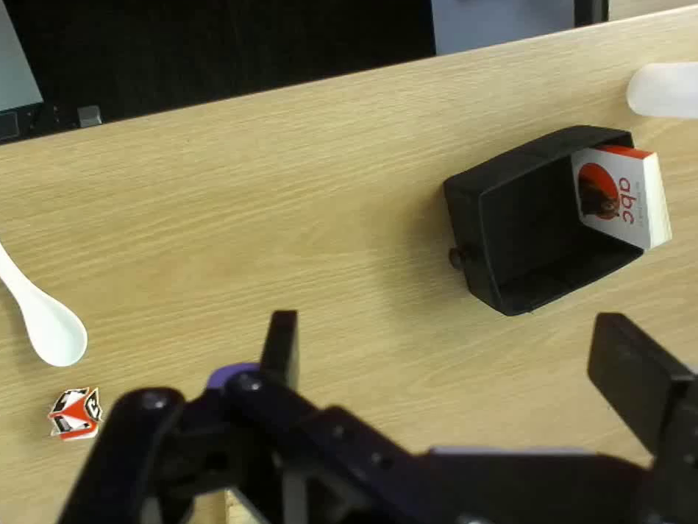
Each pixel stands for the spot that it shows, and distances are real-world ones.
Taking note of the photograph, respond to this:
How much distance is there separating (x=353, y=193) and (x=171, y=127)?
0.573 ft

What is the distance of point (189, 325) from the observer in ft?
1.715

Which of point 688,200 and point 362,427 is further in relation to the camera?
point 688,200

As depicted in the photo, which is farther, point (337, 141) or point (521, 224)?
point (521, 224)

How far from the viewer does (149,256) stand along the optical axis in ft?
1.611

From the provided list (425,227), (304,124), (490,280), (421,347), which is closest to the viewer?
(304,124)

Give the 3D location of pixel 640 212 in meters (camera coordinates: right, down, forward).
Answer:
(0.265, -0.045, 0.493)

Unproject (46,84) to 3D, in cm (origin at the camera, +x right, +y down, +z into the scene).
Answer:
(-64.7, -38.1, 115.7)

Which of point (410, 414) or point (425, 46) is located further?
point (425, 46)

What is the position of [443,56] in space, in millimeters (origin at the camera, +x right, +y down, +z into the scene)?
(87, -191, 502)

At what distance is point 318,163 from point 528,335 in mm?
329

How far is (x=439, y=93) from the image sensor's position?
512mm

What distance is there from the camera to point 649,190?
18.71 inches

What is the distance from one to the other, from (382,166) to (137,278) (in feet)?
0.824

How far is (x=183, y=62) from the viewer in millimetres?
1212

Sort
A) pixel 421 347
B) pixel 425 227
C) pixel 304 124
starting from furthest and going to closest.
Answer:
pixel 421 347 → pixel 425 227 → pixel 304 124

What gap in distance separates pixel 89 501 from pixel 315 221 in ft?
1.467

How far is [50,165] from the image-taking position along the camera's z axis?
44.7 centimetres

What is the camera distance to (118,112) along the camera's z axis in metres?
1.212

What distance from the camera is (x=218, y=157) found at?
1.571 feet

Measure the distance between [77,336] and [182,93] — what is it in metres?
0.885

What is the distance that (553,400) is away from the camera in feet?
2.250

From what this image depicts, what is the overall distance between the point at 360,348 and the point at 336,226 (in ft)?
0.464
